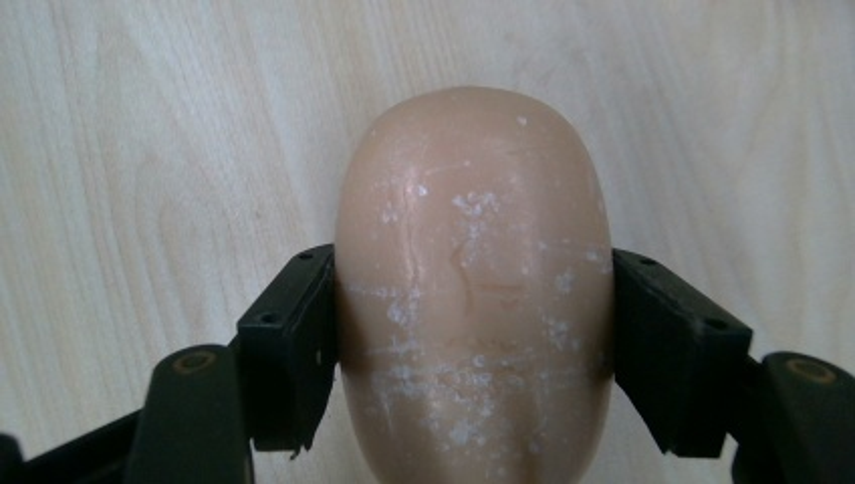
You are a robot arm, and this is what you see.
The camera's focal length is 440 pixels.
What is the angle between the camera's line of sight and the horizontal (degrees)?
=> 86
